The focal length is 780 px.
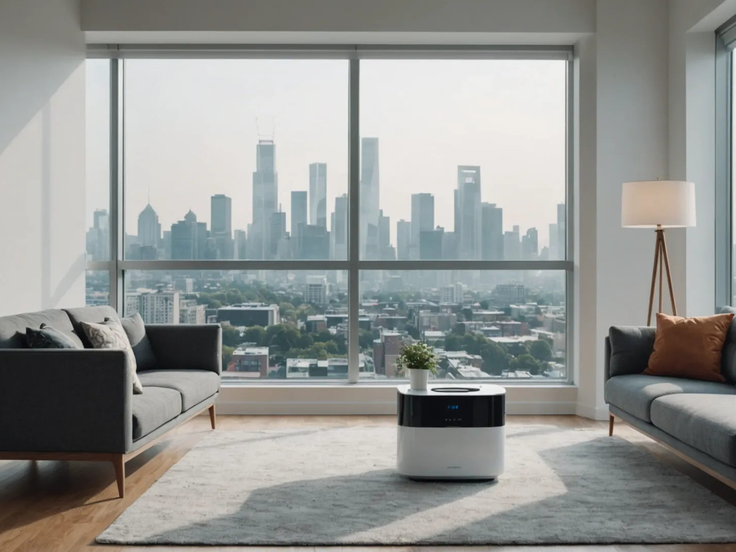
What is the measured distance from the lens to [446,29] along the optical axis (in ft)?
19.5

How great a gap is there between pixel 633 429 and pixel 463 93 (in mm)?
2939

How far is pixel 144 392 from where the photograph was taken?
423cm

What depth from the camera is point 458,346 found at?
20.6ft

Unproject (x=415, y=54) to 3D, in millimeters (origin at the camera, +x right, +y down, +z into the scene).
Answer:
(382, -1784, 6246)

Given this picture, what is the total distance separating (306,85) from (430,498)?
380cm

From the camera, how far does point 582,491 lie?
376 cm

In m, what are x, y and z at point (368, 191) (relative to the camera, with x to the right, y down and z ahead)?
(0.01, -0.68, 6.31)

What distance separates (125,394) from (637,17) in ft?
15.2

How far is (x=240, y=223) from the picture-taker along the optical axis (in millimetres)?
6353

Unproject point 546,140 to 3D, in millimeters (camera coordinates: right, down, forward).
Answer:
(1454, -1108, 6275)

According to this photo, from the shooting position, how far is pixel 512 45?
6.22 m

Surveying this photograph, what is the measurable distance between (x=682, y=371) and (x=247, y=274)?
11.2 feet

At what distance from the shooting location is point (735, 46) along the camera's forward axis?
18.1 feet

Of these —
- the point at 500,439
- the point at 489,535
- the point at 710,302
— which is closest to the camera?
the point at 489,535

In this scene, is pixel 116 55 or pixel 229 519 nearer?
pixel 229 519

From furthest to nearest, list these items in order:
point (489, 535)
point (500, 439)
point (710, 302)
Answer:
point (710, 302), point (500, 439), point (489, 535)

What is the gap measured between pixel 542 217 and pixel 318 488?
3.28m

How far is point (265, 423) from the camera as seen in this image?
5.73 m

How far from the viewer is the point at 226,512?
11.5 ft

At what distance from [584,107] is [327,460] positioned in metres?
3.36

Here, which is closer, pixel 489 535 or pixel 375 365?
pixel 489 535

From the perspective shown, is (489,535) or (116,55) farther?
(116,55)
